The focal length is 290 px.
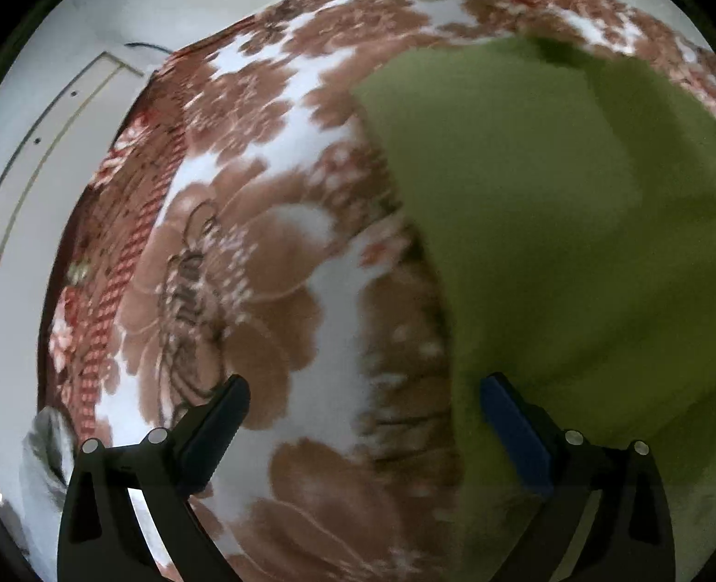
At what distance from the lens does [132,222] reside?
229mm

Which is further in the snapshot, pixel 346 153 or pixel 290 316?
pixel 346 153

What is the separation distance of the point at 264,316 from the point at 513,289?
128 mm

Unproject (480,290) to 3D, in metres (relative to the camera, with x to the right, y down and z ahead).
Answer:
(0.053, 0.000, 0.115)

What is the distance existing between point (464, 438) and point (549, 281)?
76mm

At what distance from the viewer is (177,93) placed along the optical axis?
316mm

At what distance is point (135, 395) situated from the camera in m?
0.16

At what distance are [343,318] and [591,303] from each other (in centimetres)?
11.6

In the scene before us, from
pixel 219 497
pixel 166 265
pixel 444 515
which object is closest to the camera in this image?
pixel 444 515

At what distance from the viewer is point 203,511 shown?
0.397ft

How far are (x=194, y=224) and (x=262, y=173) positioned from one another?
0.230 ft

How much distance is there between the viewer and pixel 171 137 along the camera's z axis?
0.27 meters

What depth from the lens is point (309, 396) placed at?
133 millimetres

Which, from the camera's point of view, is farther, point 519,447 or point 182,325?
point 182,325

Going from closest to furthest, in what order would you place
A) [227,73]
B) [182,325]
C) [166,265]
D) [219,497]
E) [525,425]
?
1. [525,425]
2. [219,497]
3. [182,325]
4. [166,265]
5. [227,73]

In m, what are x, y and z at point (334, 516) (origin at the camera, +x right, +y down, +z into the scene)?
(-0.013, 0.111, 0.108)

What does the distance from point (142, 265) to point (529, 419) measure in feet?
0.96

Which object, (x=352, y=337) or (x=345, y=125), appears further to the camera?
(x=345, y=125)

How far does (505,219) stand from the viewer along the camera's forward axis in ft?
0.36

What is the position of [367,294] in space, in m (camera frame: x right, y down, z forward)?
(0.005, 0.002, 0.142)

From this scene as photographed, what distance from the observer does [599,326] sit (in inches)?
3.31

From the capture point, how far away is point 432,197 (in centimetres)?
13.5
